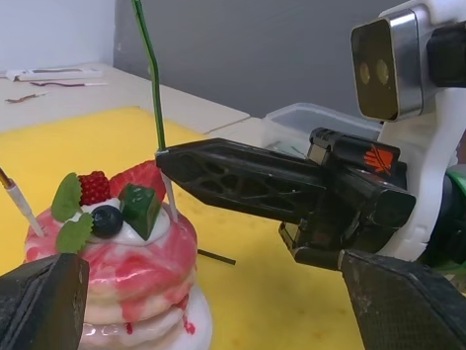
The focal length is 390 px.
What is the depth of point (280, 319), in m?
0.237
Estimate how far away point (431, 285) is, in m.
0.071
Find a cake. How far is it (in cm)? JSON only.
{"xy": [139, 247], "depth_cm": 16.6}
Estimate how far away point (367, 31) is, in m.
0.157
